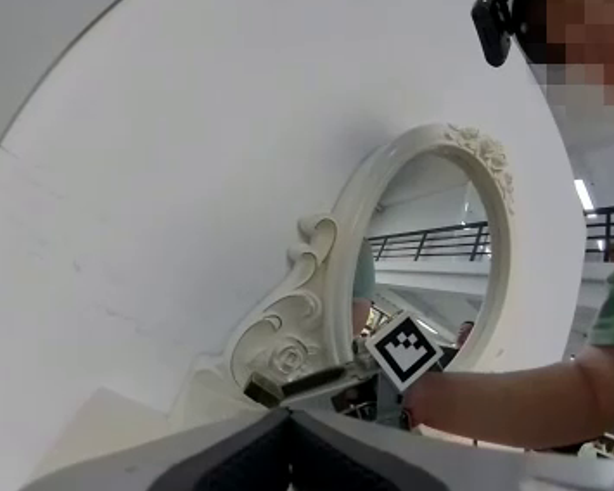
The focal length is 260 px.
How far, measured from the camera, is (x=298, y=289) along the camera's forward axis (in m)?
0.41

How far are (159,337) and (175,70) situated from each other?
47.3 centimetres

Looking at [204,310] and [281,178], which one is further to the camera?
[281,178]

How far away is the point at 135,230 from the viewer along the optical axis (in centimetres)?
36.1

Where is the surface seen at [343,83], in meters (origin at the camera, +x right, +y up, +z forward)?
(0.078, 0.333, 0.504)

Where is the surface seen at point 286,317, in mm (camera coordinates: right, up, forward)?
(-32, -112, 397)

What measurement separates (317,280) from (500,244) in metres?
0.57

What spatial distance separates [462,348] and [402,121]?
1.869ft

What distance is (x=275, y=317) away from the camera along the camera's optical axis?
1.272ft

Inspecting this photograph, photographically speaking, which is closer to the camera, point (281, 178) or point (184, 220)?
point (184, 220)

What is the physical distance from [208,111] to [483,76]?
0.82 m

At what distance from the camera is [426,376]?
257 mm

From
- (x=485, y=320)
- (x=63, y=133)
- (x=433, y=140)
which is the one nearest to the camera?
(x=63, y=133)

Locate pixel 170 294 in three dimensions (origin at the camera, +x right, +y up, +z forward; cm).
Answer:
(-21.3, -7.4, 36.9)

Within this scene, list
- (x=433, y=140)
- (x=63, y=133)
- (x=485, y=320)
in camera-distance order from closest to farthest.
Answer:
(x=63, y=133) → (x=433, y=140) → (x=485, y=320)

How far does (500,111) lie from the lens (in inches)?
27.33

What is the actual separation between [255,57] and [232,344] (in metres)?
0.52

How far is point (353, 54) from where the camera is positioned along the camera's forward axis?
523 millimetres

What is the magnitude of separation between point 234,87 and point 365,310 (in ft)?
1.56

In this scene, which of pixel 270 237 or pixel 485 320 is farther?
pixel 485 320

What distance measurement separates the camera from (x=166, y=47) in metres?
0.40

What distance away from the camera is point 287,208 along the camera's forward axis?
448mm

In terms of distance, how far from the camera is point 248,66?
17.58 inches
